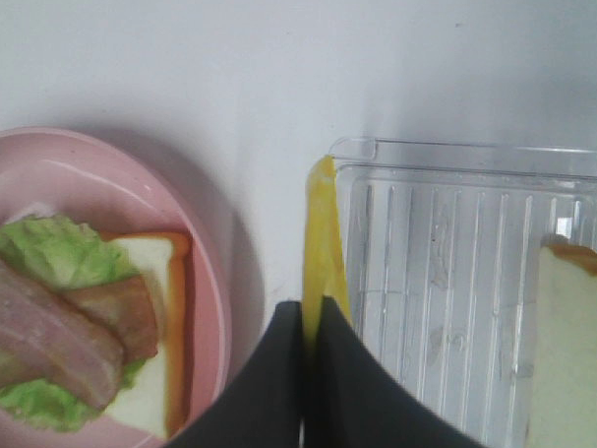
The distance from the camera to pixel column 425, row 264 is 10.2 inches.
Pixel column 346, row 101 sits 10.1 inches from the camera.
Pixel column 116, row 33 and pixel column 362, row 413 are 10.6 inches apart.
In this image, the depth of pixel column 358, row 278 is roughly 10.5 inches.
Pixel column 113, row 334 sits 10.1 inches from the camera.
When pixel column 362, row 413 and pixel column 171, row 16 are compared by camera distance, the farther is pixel column 171, row 16.
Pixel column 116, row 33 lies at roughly 10.9 inches from the camera.
